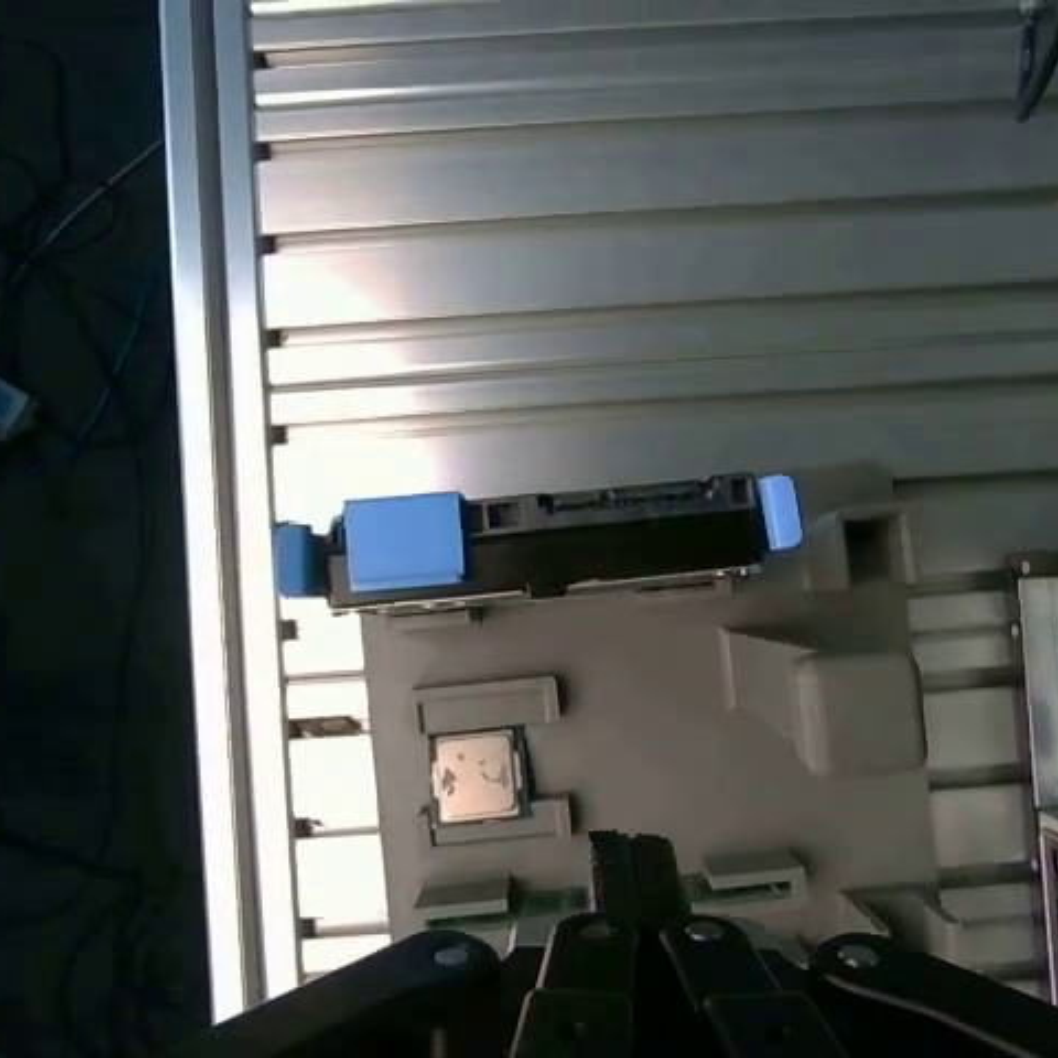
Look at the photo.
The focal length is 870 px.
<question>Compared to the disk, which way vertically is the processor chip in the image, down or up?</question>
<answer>down</answer>
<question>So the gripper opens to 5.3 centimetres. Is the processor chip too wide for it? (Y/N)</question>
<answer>N</answer>
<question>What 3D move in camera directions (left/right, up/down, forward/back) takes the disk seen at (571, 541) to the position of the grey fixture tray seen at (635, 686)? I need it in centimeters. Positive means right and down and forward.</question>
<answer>(+2.6, +5.8, +14.6)</answer>
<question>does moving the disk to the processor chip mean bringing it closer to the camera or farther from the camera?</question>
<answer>farther</answer>
